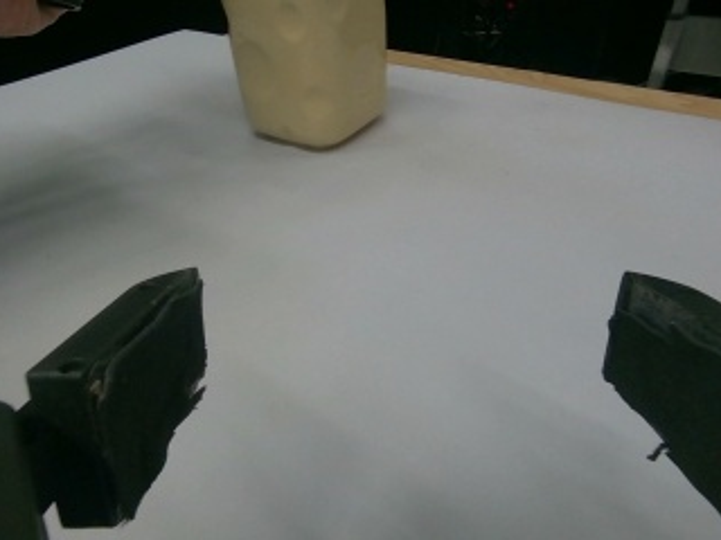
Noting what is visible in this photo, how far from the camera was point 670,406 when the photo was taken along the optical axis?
0.079m

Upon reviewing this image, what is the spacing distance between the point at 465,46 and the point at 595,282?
1.624 m

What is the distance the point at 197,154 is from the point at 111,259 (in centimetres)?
11.8

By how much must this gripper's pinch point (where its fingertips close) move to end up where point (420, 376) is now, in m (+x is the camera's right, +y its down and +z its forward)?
(0.014, 0.033, 0.069)

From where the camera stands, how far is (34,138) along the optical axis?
1.254 ft

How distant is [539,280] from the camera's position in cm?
21.8

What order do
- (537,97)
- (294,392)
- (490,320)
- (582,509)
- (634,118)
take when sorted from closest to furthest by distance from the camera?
(582,509) → (294,392) → (490,320) → (634,118) → (537,97)

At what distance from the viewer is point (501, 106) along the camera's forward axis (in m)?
0.370

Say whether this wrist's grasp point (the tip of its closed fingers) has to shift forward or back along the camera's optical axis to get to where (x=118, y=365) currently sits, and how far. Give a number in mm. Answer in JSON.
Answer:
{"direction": "back", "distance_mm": 48}

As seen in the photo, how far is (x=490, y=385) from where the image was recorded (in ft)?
0.578

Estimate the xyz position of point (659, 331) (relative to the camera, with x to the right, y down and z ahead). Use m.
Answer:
(0.049, 0.010, 0.080)

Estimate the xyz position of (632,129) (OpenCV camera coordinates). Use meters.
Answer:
(0.181, -0.094, 0.327)

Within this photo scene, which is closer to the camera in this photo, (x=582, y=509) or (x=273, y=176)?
(x=582, y=509)

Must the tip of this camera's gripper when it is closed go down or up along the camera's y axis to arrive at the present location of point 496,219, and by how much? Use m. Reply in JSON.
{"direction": "up", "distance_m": 0.033}

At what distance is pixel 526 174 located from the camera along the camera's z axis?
289 millimetres

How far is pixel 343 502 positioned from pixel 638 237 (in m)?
0.186

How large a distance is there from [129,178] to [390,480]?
10.28 inches

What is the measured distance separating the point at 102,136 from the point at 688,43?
159.2 cm

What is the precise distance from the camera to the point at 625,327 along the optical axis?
0.088 meters

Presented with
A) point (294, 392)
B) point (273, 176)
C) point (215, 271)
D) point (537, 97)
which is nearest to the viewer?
point (294, 392)

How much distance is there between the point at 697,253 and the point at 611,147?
109 mm

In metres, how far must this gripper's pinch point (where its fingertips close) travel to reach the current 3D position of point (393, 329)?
0.090

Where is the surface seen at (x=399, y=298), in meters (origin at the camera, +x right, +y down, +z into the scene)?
(0.017, 0.012, 0.215)

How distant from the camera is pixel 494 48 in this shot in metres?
1.757

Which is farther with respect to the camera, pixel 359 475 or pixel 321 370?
pixel 321 370

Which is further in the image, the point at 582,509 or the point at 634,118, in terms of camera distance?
the point at 634,118

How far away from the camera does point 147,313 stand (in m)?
0.074
